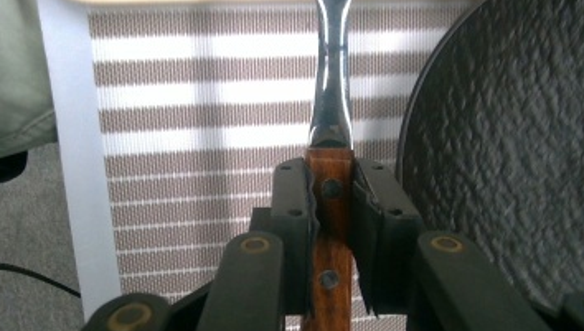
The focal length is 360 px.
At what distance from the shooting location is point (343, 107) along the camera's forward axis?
0.351 ft

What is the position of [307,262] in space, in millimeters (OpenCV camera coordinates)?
(3, 21, 77)

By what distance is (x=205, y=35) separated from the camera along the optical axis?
175 mm

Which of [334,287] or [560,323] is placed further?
[334,287]

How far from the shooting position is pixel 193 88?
0.178m

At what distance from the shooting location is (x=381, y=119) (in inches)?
7.56

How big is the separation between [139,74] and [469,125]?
0.554ft

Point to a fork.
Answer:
(330, 91)

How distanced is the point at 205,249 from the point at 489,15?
0.184 metres

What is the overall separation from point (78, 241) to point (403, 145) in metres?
0.171

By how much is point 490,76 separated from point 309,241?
15.6 cm

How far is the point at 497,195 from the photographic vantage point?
0.195 m

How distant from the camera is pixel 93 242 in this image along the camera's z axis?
18.6 cm

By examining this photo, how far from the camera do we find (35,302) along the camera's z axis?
880mm

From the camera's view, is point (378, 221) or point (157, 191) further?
point (157, 191)

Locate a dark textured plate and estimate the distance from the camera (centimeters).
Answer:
(541, 147), 19.5 centimeters

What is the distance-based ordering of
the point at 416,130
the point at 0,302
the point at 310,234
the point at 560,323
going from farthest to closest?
the point at 0,302
the point at 416,130
the point at 310,234
the point at 560,323

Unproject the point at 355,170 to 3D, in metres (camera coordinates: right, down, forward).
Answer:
(0.018, 0.001, 0.102)

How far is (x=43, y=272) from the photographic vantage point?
86.9 centimetres
